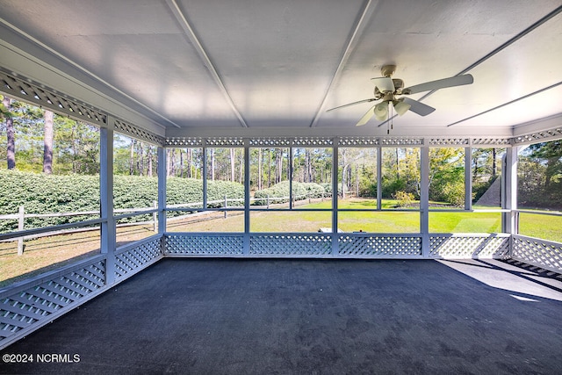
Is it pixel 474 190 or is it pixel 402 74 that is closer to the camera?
pixel 402 74

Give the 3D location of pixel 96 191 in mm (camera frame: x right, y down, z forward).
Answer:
(-5403, 128, 6461)

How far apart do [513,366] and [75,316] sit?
15.3 ft

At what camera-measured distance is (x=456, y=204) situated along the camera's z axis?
677 cm

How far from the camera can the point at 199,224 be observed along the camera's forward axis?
354 inches

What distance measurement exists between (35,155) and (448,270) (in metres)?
12.4

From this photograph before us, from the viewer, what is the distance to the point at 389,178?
8523 mm

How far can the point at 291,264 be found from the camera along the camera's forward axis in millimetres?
4613

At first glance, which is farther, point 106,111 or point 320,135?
point 320,135

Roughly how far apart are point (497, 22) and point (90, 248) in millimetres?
7745

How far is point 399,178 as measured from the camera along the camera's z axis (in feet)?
27.8

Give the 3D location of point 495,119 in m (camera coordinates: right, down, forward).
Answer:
(4.25, -1.34, 4.37)

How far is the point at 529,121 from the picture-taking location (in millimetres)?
4484

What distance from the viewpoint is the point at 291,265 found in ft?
15.0

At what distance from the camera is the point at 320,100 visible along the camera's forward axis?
3.34m

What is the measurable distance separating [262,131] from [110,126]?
279 cm

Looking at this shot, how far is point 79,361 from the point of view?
201 centimetres

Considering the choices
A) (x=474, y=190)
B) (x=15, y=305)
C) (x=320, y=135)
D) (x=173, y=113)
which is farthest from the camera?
(x=474, y=190)

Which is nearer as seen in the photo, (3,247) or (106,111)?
(106,111)

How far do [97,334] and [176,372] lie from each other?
120 cm

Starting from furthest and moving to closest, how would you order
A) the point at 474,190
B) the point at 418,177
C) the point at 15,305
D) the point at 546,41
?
1. the point at 418,177
2. the point at 474,190
3. the point at 15,305
4. the point at 546,41

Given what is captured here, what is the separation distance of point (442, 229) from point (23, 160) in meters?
15.2

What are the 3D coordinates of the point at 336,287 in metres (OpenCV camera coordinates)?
(0.89, 1.60, 3.54)
